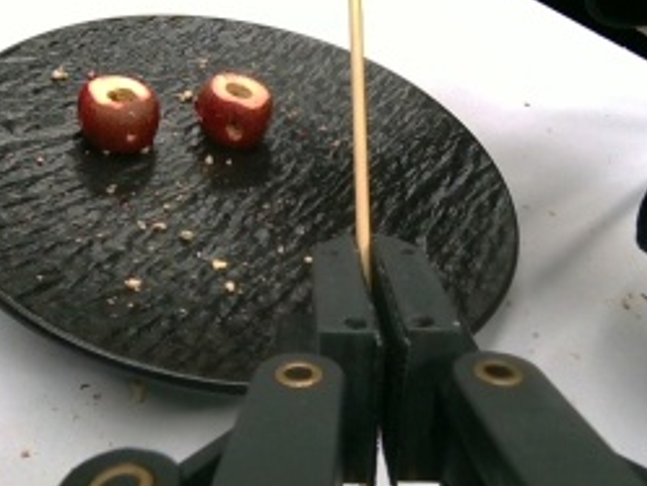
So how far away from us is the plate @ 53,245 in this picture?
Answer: 16.2 centimeters
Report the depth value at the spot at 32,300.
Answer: 14.0 centimeters
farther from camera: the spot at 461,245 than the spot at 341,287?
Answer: yes
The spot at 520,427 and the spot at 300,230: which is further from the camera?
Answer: the spot at 300,230
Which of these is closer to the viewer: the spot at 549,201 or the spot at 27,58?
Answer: the spot at 27,58
